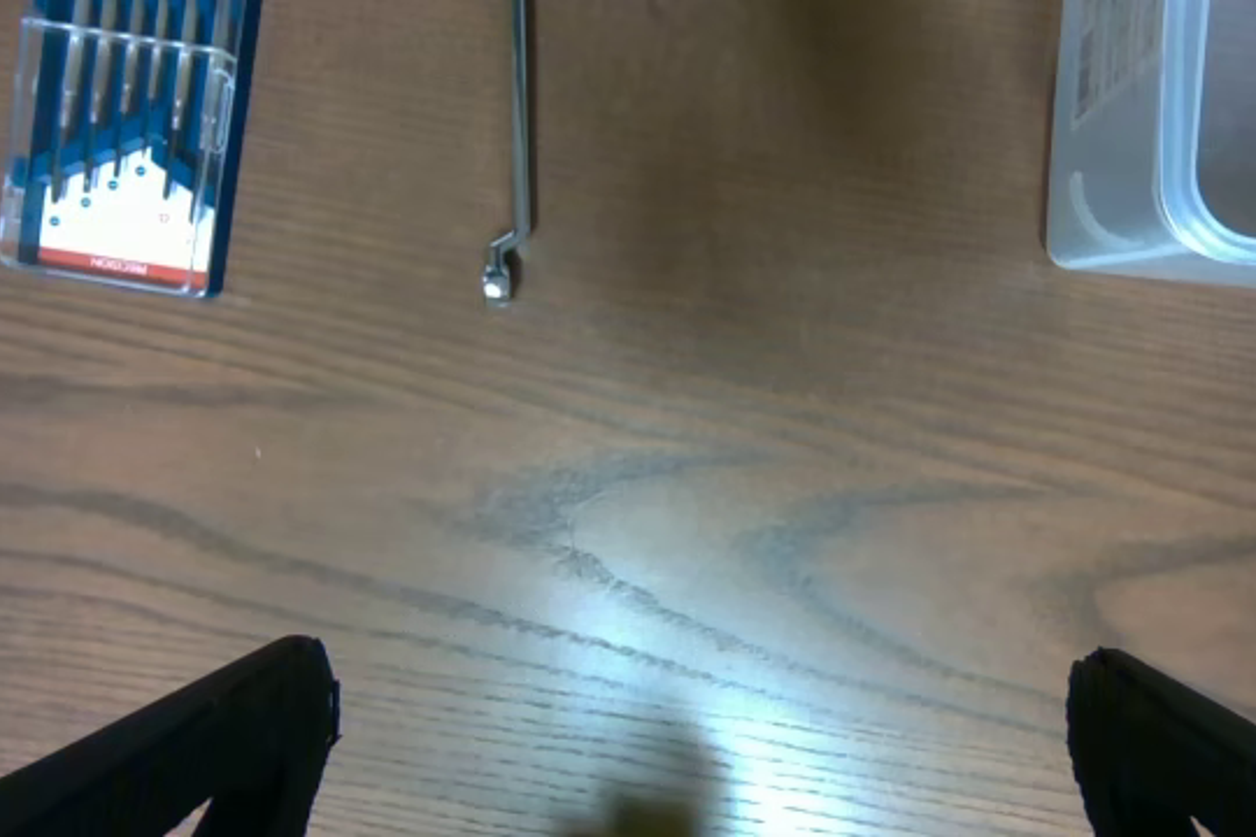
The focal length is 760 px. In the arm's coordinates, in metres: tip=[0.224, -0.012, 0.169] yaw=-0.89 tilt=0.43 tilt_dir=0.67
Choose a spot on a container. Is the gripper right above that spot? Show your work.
Container: pixel (1187, 217)
Going straight down, the gripper lands at: (699, 500)
Gap right in the picture ≈ 0.113 m
Gap up in the picture ≈ 0.079 m
Picture right, in the arm's axes = (cos(yaw), sin(yaw)) = (cos(-0.89), sin(-0.89)) = (0.629, -0.777)
Picture up, in the arm's axes = (-sin(yaw), cos(yaw)) = (0.777, 0.629)
Move = gap right · picture right + gap up · picture up = 0.113 · (0.629, -0.777) + 0.079 · (0.777, 0.629) = (0.132, -0.038) m
New position = tip + move = (0.224, -0.012) + (0.132, -0.038) = (0.356, -0.050) m
Length of the move = √(0.132² + (-0.038)²) = 0.137 m
Lined up (within 0.02 m)? 0.137 ≥ 0.02, so no
